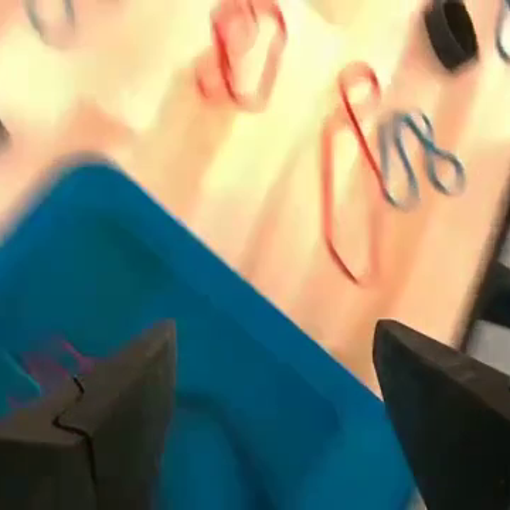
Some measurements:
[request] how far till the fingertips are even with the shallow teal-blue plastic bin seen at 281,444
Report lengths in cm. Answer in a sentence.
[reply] In the pointing direction, the distance still to close between the jaws and the shallow teal-blue plastic bin seen at 281,444 is 14.6 cm.
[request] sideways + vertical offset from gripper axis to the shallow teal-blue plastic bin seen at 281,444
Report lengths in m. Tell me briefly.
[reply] Go 0.019 m to the right and 0.163 m down.
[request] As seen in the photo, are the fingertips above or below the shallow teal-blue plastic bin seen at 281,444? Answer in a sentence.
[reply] In the photo, the fingertips are above the shallow teal-blue plastic bin seen at 281,444.
